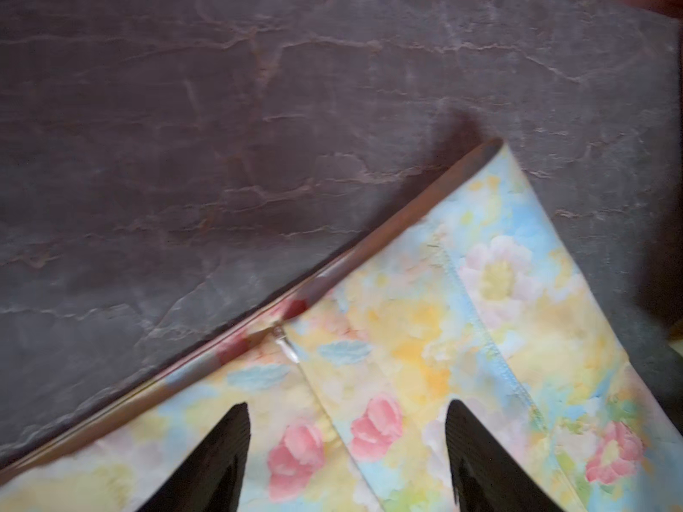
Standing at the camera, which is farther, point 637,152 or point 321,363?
point 637,152

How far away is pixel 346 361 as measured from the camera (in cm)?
15.8

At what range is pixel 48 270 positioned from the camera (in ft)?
0.426

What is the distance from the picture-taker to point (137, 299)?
0.139 metres

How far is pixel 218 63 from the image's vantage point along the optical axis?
14.6cm

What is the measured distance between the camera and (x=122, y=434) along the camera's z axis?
13.7 cm

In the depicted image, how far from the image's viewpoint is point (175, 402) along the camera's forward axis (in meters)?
0.141

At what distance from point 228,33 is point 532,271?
0.208 m

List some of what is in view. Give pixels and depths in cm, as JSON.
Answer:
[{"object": "zip", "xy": [284, 341], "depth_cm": 15.1}]

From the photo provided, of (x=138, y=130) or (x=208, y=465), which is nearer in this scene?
(x=208, y=465)

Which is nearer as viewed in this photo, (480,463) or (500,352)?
(480,463)

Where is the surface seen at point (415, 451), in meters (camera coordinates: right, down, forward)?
(0.044, 0.107, 0.169)

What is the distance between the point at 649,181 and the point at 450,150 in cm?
18.4

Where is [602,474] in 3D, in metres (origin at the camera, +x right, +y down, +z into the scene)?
(0.173, 0.135, 0.188)

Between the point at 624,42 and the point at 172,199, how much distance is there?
33.6 cm

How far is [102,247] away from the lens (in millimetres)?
135

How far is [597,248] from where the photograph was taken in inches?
8.35

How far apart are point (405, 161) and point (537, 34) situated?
5.32 inches
